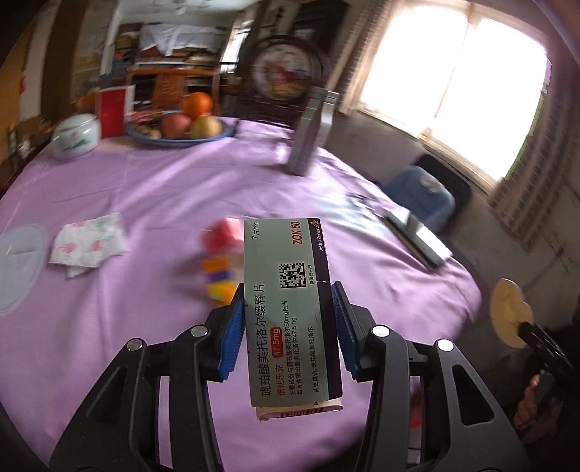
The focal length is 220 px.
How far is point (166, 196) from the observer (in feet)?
1.001

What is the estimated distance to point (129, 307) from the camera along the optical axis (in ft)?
0.531

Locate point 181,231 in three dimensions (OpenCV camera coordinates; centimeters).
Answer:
(-14.0, -0.1, 26.3)

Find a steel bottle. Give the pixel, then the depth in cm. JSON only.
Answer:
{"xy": [312, 134], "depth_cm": 45.8}

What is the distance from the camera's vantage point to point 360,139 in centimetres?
142.2

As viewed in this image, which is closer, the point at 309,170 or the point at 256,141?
the point at 309,170

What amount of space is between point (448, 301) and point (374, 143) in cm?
129.5

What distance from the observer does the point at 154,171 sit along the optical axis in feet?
1.135

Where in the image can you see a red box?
(112,109)

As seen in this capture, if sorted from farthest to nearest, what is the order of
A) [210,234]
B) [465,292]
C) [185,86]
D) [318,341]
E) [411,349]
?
[185,86] > [465,292] > [210,234] > [318,341] > [411,349]

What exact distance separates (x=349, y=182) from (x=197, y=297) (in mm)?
474

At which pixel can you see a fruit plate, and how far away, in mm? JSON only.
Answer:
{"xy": [181, 138], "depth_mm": 482}

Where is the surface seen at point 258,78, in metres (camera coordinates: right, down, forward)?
(-0.097, -0.454, 0.545)

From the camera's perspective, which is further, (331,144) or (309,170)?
(331,144)

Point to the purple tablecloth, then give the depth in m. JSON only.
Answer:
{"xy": [163, 189], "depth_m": 0.317}

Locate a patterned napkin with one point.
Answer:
(89, 245)

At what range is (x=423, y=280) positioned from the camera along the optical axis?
12.78 inches

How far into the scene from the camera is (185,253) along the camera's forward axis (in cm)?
23.8

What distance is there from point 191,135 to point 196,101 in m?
0.089

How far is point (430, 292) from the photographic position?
300 mm

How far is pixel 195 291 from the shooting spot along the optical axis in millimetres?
206

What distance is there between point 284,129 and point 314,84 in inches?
10.65

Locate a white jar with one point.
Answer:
(74,136)
